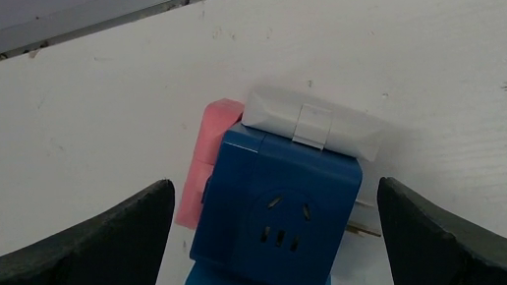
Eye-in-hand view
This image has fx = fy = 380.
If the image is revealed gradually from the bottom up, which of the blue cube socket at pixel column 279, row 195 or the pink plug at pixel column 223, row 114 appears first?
The blue cube socket
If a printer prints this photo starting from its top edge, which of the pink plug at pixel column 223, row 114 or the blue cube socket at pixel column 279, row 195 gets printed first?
The pink plug
